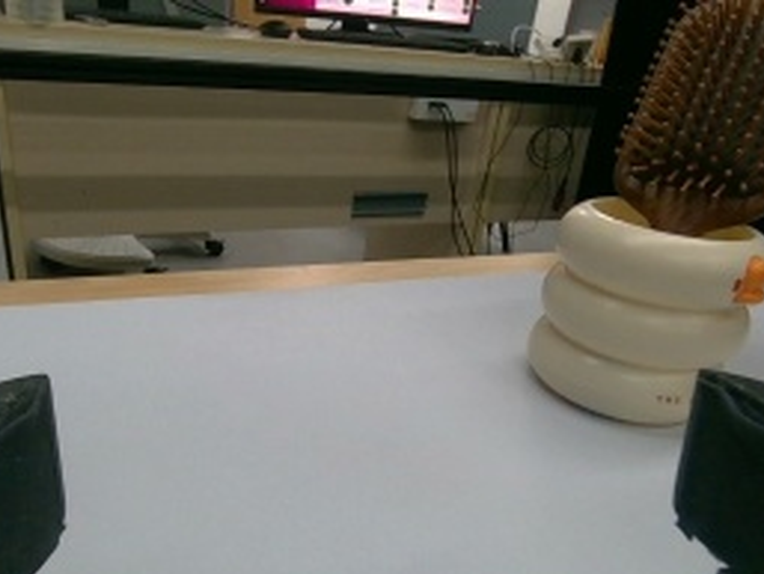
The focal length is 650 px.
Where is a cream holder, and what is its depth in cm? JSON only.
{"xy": [649, 289], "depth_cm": 29.8}
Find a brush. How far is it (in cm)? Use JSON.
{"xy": [753, 52], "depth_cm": 30.4}
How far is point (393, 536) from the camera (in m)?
0.24
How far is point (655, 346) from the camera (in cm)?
30.6
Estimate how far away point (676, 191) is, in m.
0.33
